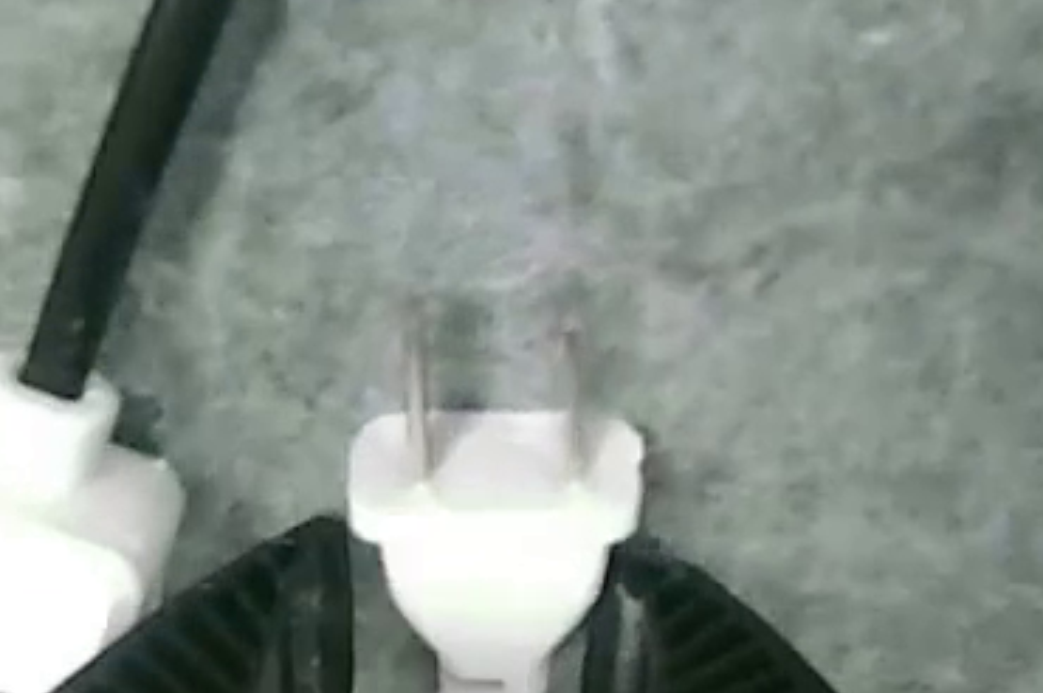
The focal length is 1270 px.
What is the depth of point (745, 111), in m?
0.09
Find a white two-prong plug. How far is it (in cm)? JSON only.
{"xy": [494, 514], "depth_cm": 10.3}
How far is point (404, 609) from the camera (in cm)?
10.9
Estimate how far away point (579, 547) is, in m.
0.10
